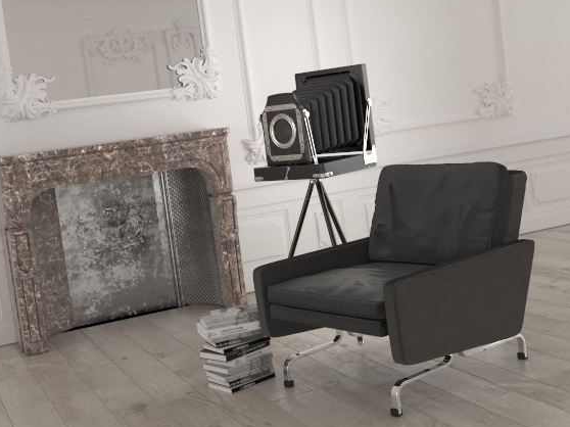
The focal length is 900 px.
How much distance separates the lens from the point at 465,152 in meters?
7.35

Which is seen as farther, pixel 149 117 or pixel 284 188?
pixel 284 188

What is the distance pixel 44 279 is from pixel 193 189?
1.18 meters

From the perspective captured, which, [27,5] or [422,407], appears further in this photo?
[27,5]

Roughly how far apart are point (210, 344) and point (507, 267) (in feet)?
4.87

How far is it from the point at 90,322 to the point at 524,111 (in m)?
3.96

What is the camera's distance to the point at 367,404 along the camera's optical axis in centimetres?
403

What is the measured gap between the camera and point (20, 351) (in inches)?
228

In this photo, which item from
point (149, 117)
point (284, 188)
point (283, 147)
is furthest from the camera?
point (284, 188)

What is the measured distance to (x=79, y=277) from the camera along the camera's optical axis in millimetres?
6310

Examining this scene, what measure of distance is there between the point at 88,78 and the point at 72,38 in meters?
0.29

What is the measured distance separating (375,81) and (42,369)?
3.34 metres

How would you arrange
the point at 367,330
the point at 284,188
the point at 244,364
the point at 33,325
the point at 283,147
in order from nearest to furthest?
the point at 367,330
the point at 244,364
the point at 283,147
the point at 33,325
the point at 284,188

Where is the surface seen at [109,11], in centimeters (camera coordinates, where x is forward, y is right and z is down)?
(617, -121, -139)

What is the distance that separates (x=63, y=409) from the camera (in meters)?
4.52

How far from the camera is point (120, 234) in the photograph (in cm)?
641

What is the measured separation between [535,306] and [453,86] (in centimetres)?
257

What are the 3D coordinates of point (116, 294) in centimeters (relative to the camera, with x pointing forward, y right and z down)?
(643, -118, 57)

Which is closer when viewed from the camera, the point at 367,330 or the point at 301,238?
the point at 367,330

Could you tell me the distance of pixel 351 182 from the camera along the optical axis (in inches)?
274

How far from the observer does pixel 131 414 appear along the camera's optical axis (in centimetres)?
431

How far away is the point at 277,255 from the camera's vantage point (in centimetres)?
678

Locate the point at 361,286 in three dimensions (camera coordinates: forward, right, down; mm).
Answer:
(3943, 331, 316)
